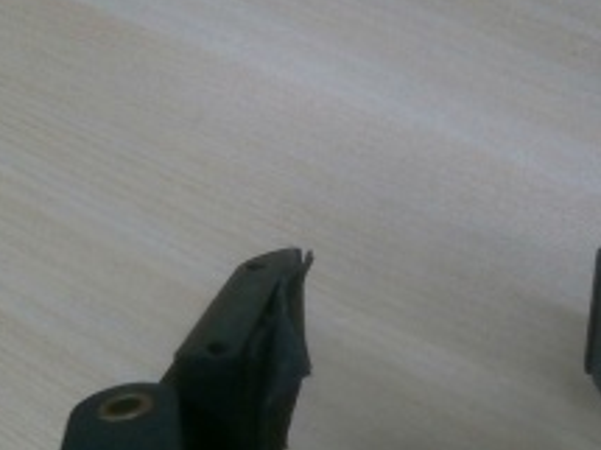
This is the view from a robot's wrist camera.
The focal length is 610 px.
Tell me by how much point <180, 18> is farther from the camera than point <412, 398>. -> Point <180, 18> sits 3.8 cm further back.
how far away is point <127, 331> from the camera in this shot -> 15.2 cm.
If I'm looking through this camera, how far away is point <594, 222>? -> Approximately 11.9 cm.
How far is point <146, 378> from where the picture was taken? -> Somewhere near 14.7 cm.
